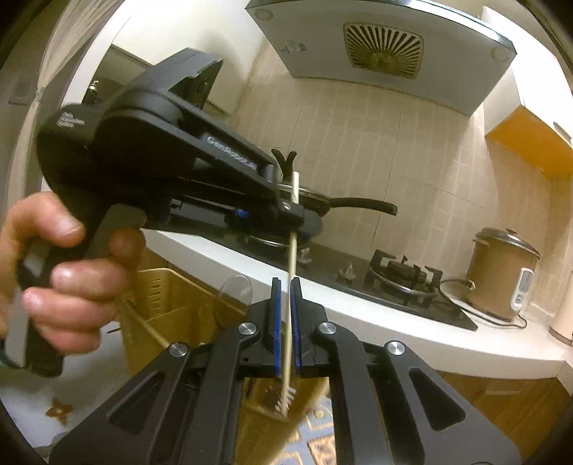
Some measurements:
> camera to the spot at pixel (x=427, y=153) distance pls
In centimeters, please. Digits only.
71.9
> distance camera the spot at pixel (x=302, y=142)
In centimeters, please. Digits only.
90.2
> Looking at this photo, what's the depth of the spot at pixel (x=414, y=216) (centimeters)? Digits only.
75.5
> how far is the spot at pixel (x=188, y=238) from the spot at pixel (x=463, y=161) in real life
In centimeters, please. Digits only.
101.9
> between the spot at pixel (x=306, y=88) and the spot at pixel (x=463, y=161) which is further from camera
spot at pixel (x=306, y=88)
